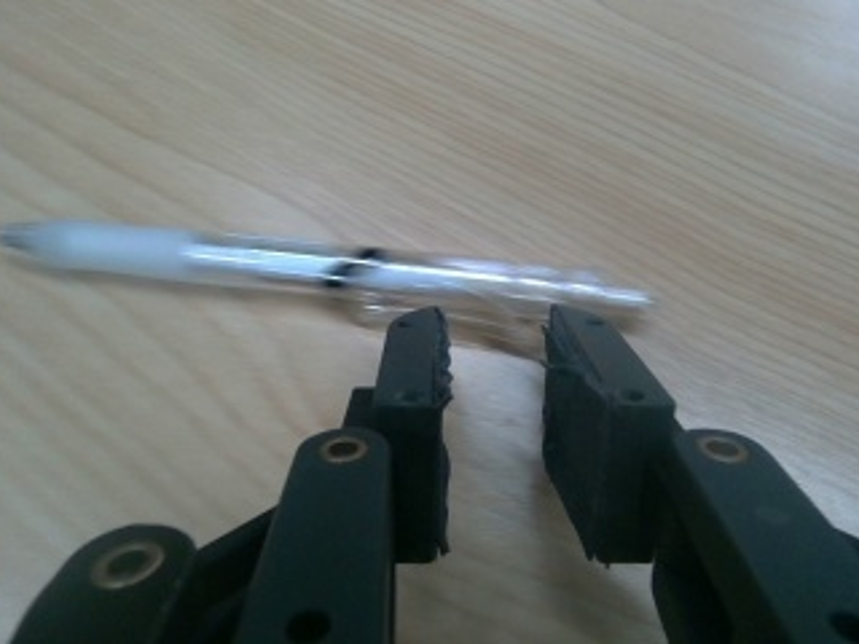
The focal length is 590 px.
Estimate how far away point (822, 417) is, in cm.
10.8
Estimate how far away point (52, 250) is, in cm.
13.1
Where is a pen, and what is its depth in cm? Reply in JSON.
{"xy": [495, 296], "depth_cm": 11.6}
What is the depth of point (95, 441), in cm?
12.1
